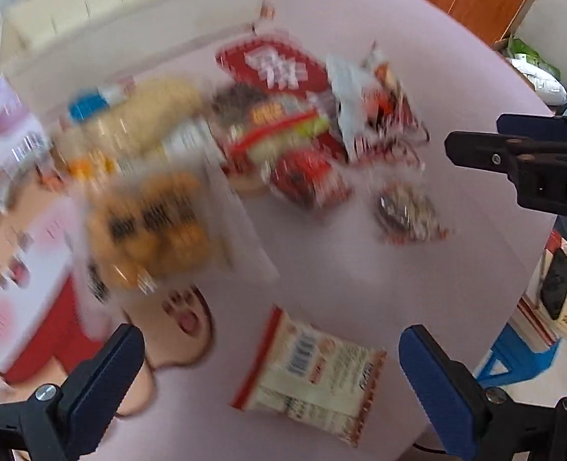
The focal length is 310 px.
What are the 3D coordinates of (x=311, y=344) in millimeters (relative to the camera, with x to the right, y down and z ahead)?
(18, 71, 187)

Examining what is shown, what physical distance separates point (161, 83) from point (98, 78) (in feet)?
0.340

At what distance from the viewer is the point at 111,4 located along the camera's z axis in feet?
1.109

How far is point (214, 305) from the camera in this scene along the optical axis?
0.652 feet

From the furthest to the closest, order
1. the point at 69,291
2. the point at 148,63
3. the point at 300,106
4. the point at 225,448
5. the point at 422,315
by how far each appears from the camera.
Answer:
the point at 148,63 → the point at 300,106 → the point at 422,315 → the point at 69,291 → the point at 225,448

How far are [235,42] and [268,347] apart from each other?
1.070ft

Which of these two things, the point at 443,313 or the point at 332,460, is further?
the point at 443,313

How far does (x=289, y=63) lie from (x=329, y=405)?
323mm

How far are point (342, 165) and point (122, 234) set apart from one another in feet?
0.594

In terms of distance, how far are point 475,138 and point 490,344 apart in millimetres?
182

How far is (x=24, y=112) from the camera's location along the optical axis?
9.73 inches

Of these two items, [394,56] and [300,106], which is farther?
[394,56]

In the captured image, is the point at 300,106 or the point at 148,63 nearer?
the point at 300,106

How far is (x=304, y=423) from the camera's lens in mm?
175

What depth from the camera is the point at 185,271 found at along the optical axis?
0.175 m

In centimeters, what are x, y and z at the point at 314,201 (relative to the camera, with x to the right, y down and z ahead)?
(2.1, -2.0, 21.2)

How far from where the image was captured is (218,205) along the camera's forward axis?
20.0cm

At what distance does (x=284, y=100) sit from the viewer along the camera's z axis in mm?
249

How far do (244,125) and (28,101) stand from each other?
22.0 cm

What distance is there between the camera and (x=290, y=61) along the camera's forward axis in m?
0.311

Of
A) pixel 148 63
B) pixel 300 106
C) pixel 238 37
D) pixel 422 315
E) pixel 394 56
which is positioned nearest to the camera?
pixel 422 315

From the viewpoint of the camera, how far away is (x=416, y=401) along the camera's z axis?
0.187m

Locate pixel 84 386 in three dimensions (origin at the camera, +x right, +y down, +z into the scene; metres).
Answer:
(-0.053, 0.042, 0.064)
